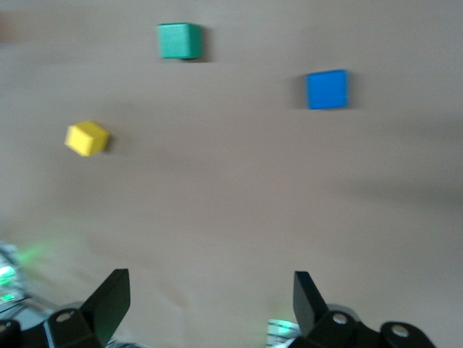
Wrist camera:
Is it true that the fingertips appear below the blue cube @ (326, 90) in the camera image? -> yes
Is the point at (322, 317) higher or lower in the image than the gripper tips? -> lower
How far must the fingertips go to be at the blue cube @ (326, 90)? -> approx. 13 inches
